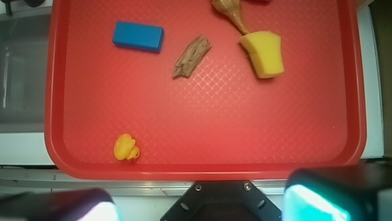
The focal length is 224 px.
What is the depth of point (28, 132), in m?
0.29
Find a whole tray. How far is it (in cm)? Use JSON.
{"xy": [202, 167], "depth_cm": 27.6}
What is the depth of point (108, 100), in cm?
28.2
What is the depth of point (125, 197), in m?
0.28
